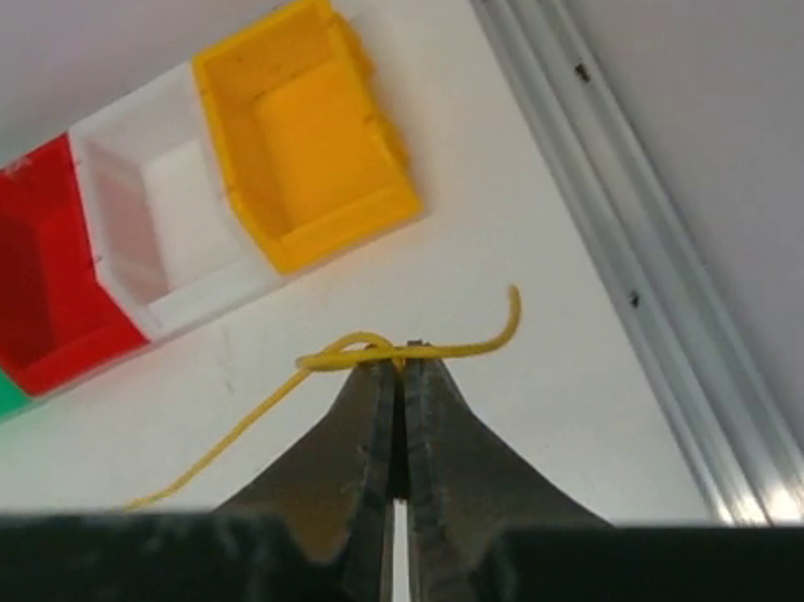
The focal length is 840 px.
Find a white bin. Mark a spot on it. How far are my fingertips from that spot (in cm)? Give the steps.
Where the fingertips would meet: at (402, 357), depth ~ 14.9 cm
White bin: at (183, 268), depth ~ 69.1 cm
Forward = object depth - fingertip depth = 69.1 - 14.9 = 54.2 cm
Right of the fingertips ~ -18.6 cm
Down from the fingertips ~ -0.9 cm
Total distance = sqrt(forward**2 + right**2 + down**2) = sqrt(54.2**2 + (-18.6)**2 + (-0.9)**2) = 57.3 cm
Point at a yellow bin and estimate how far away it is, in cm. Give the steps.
Position in the image: (303, 134)
Opposite edges: (252, 27), (350, 244)
Size in the image = sqrt((350 - 252)**2 + (244 - 27)**2) = 238 px
Actual size ~ 18.5 cm
Depth = focal length * actual size / size in the image = 840 * 18.5 / 238 = 65.3 cm
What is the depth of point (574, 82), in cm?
63.4
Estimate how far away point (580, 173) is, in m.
0.60
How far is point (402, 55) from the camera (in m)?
0.67
